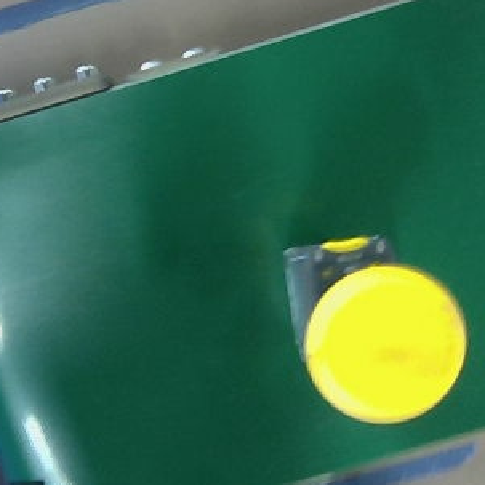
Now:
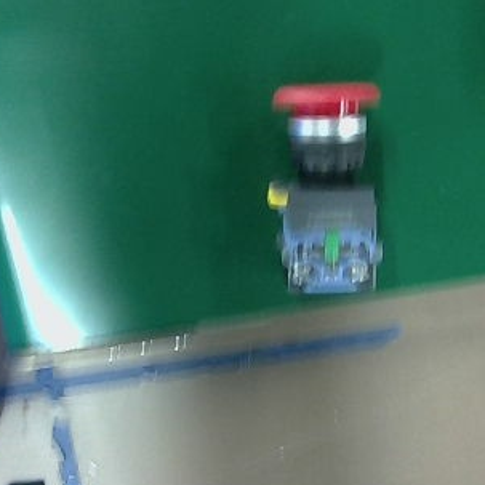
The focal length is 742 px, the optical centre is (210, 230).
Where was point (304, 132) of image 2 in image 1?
moved
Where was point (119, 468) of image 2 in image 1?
out of view
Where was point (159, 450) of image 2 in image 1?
out of view
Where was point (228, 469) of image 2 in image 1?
out of view
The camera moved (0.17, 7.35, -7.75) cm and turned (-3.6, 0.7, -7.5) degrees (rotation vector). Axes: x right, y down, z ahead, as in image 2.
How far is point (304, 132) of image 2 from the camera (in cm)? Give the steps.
Same point in image 1: it moved, so can't triangulate
Depth by eye ~ 30.0 cm
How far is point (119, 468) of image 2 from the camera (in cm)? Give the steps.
Same point in image 1: out of view, so can't triangulate
Depth by eye ~ 44.0 cm
